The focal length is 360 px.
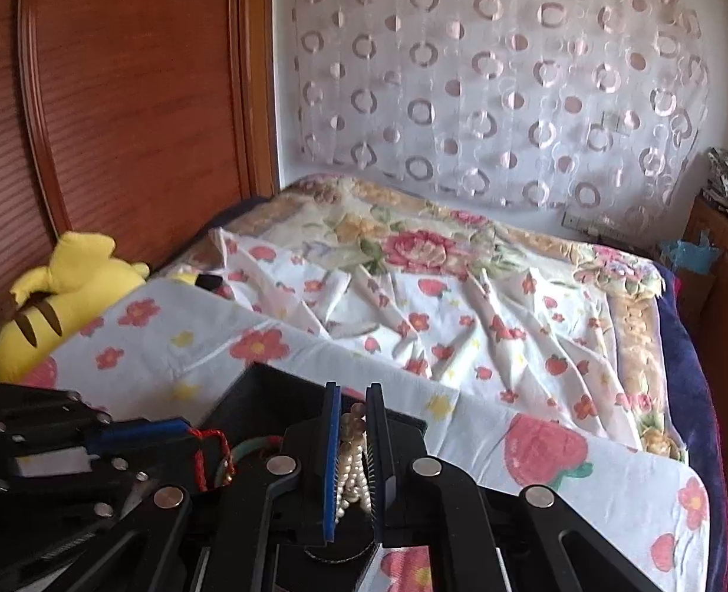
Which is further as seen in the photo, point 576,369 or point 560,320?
point 560,320

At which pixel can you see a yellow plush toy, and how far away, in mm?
(66,285), 512 mm

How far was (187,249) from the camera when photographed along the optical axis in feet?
3.16

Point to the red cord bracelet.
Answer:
(206, 453)

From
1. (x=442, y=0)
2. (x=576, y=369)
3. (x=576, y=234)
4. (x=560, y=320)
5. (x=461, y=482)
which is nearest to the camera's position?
(x=461, y=482)

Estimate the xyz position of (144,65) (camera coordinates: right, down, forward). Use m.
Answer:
(-0.564, -0.609, 0.676)

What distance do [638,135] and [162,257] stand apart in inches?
83.18

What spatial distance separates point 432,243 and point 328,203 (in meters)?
0.37

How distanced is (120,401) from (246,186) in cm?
112.0

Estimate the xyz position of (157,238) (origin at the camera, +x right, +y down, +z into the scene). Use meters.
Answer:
(-0.599, -0.171, 0.930)

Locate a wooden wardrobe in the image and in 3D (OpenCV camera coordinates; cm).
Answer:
(90, 114), at (-63.8, -43.5, 59.4)

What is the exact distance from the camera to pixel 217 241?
845 mm

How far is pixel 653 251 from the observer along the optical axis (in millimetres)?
1418

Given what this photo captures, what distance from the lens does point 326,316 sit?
0.77m

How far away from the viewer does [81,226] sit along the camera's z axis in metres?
0.67

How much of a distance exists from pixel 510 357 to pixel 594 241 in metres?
1.45

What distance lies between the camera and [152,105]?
76.1 centimetres

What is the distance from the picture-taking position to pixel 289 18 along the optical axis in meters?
1.63

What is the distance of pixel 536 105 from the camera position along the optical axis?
1.47m

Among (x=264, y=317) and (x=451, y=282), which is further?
(x=451, y=282)

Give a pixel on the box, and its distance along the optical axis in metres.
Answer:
[267,394], 0.247 metres
